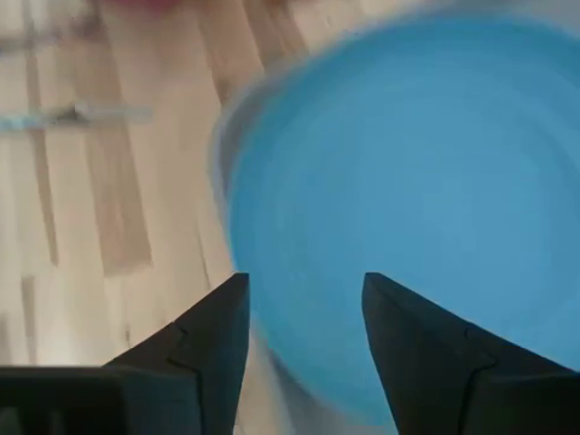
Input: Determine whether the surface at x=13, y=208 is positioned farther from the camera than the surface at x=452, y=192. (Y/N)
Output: Y.
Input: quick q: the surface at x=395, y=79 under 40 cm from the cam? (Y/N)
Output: Y.
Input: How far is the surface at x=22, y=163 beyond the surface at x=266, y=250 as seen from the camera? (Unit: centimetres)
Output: 9.6
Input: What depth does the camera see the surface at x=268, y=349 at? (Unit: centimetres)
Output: 24.8
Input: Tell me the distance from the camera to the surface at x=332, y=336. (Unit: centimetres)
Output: 25.3
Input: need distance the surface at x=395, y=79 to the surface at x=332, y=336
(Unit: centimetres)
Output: 18.0
